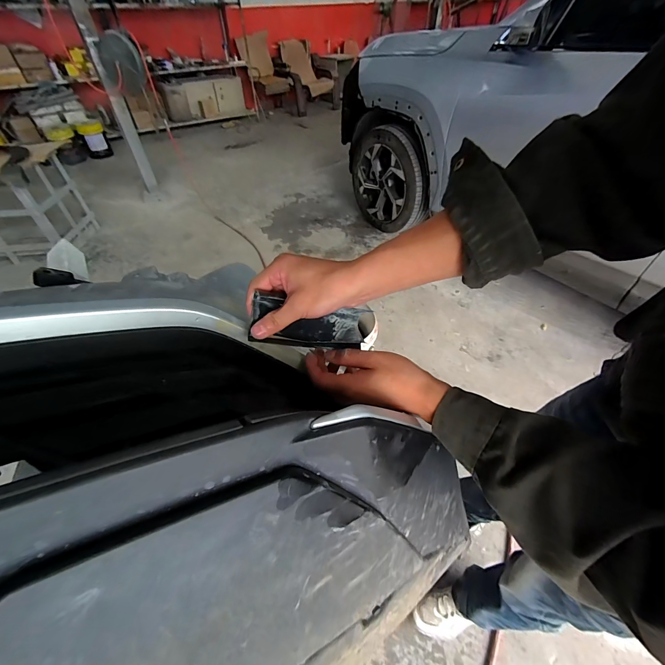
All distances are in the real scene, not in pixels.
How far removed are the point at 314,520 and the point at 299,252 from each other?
7.143 ft

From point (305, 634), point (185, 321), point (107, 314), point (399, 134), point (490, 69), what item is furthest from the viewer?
point (399, 134)

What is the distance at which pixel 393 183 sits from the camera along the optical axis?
213.2 centimetres

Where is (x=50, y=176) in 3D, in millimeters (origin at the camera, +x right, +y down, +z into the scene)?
(-1806, -999, 2044)

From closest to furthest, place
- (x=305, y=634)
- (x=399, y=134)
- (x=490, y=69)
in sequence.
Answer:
(x=305, y=634), (x=490, y=69), (x=399, y=134)

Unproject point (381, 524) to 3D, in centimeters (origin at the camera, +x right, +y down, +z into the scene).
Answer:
(4.0, 15.8, 26.2)

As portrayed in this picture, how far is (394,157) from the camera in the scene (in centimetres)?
203.8

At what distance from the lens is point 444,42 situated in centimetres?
162.6

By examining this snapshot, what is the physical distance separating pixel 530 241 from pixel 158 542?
34.3 cm

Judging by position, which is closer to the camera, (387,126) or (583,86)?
(583,86)

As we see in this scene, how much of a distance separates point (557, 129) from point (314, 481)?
1.132 feet

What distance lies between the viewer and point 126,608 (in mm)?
154

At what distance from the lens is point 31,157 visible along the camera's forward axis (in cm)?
170.6

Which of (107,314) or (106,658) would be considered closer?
(106,658)

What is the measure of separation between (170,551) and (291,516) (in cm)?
7.1

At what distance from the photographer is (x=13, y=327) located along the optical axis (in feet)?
0.844

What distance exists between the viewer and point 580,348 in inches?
65.24

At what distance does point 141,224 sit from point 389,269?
108.24 inches

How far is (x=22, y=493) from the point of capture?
0.142m

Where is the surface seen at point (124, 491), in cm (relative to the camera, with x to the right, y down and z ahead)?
(-10.3, 7.9, 15.8)

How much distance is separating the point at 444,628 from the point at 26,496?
118.1cm

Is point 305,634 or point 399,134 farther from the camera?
point 399,134

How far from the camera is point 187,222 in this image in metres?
2.515
